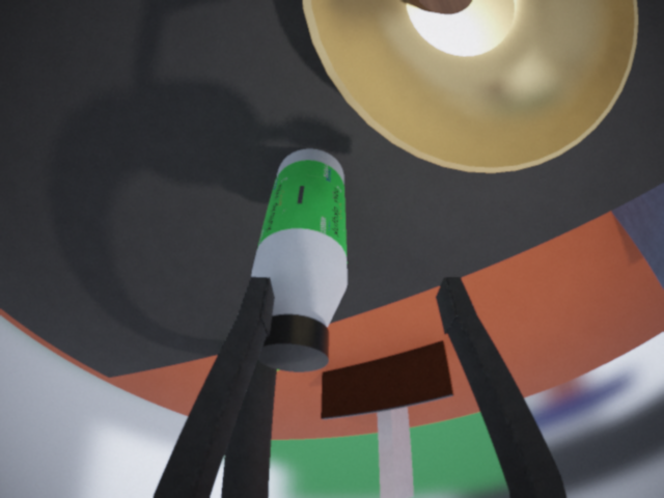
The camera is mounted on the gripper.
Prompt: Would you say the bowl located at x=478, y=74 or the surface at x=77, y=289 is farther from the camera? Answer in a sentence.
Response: Measured from the camera, the farther of the bowl located at x=478, y=74 and the surface at x=77, y=289 is the surface at x=77, y=289.

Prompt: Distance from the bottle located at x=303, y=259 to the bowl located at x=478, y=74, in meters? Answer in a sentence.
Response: The estimated distance from the bottle located at x=303, y=259 to the bowl located at x=478, y=74 is 0.145 meters.

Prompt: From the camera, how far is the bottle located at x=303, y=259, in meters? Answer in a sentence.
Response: The picture puts the bottle located at x=303, y=259 at a depth of 0.126 meters.

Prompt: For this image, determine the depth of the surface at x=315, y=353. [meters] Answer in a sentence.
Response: The surface at x=315, y=353 has a depth from the camera of 0.112 meters.

